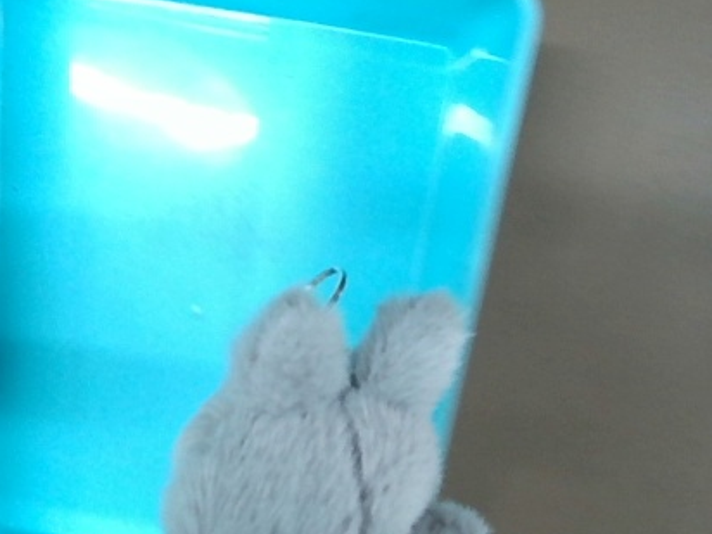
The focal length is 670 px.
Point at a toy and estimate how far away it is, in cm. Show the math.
Position in the image: (317, 464)
Edges: (163, 526), (437, 491)
Apparent size = √((437 - 163)² + (526 - 491)²) = 276 px
Actual size ≈ 5.1 cm
Distance from the camera = focal length · actual size / apparent size = 670 · 5.1 / 276 = 12.4 cm
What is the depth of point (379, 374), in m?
0.130
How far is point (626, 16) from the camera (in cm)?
30.8
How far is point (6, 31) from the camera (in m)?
0.318
